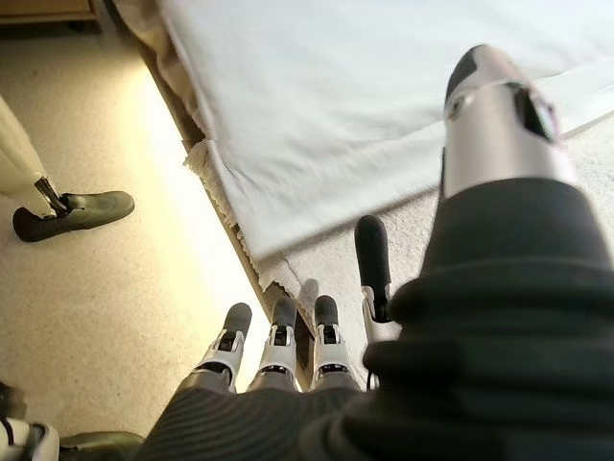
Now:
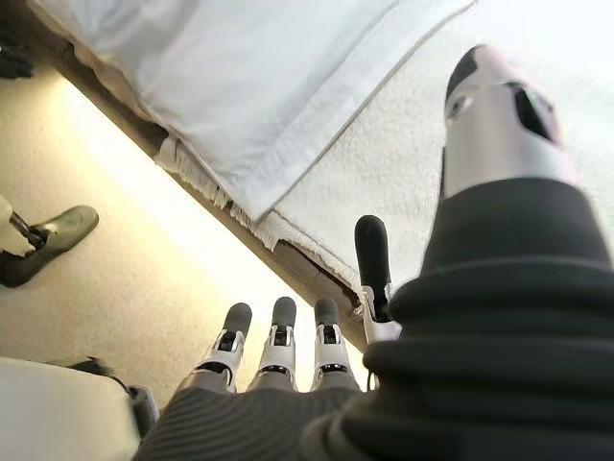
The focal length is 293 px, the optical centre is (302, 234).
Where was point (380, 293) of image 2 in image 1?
on the gripper
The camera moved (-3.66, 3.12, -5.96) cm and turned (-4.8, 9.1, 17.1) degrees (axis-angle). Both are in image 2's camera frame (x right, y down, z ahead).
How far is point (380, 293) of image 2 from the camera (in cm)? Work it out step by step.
Match in image 1: it moves with the camera, so can't triangulate
Estimated depth ≈ 10.7 cm
